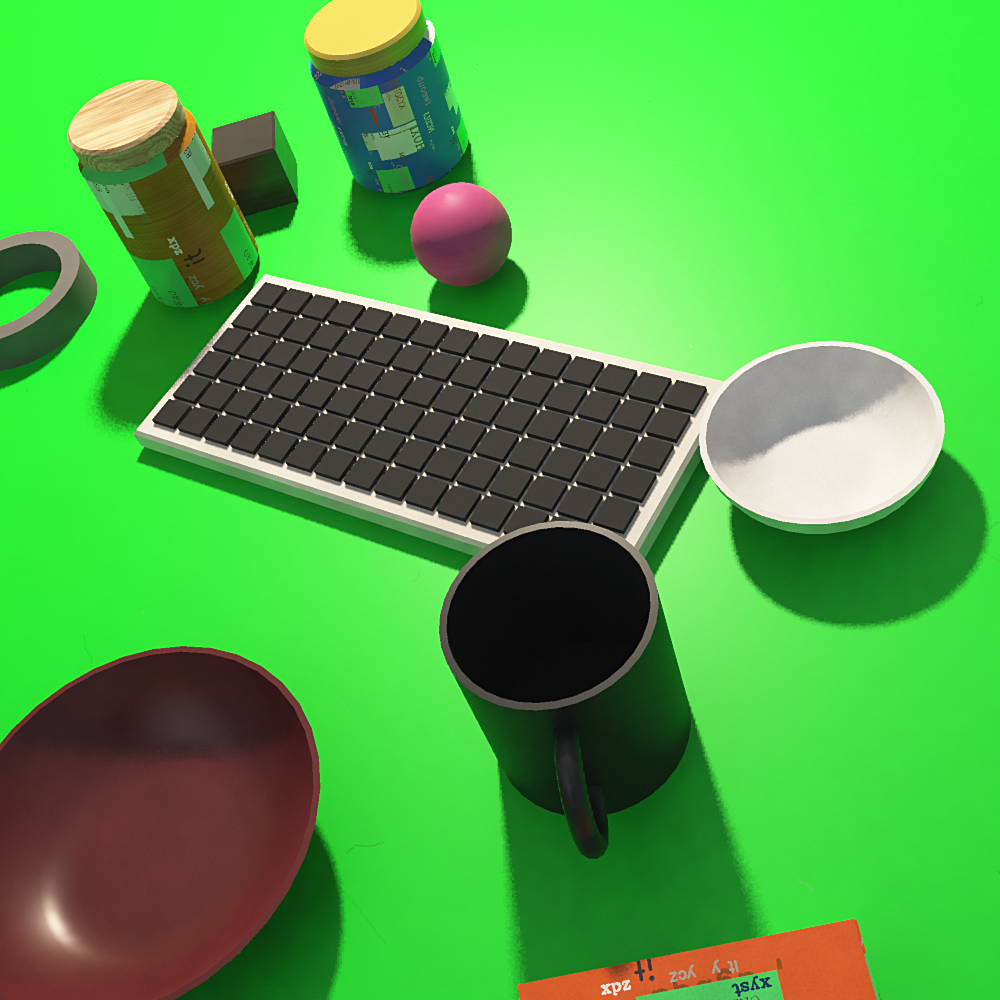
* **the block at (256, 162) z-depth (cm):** 84.1
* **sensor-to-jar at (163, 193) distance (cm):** 75.6
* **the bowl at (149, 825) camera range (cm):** 60.3
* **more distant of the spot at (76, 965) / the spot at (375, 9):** spot at (375, 9)
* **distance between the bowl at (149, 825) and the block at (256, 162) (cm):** 42.4
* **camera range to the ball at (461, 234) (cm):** 73.5
